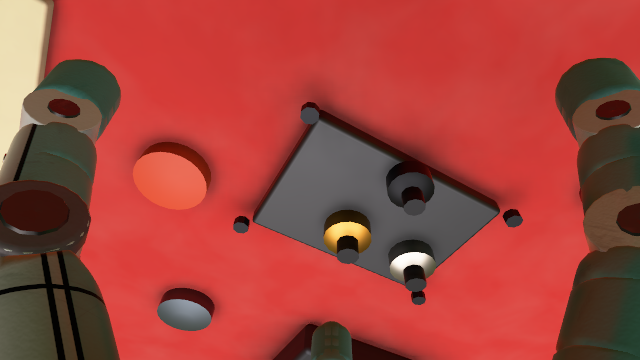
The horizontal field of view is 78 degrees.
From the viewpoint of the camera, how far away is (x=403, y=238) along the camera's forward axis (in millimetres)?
260

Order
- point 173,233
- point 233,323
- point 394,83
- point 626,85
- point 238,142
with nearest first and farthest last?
1. point 626,85
2. point 394,83
3. point 238,142
4. point 173,233
5. point 233,323

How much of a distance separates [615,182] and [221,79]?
185mm

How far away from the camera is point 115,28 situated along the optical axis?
0.647 feet

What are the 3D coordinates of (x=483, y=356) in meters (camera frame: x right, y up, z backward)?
(0.149, -0.161, -0.364)

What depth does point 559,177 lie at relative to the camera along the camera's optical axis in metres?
0.240

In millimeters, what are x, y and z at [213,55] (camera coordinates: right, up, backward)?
(-54, 64, -203)

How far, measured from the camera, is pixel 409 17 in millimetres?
188

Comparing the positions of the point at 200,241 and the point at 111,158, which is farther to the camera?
the point at 200,241

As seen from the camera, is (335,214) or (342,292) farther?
(342,292)

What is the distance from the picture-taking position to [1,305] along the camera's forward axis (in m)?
0.051

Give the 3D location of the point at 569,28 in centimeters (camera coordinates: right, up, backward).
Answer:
(11.8, 7.2, -18.8)

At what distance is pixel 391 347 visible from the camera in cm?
36.1

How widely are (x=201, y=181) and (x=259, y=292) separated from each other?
4.84 inches

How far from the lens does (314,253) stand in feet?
0.951

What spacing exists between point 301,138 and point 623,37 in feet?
0.540

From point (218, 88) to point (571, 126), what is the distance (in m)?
0.172

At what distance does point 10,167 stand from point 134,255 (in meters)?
0.255

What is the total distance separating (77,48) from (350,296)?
247 mm

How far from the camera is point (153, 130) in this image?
232 millimetres

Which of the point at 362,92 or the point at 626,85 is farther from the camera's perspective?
the point at 362,92

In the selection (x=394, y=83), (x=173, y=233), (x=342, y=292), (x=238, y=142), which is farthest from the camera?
(x=342, y=292)

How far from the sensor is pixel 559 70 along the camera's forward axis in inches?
7.91
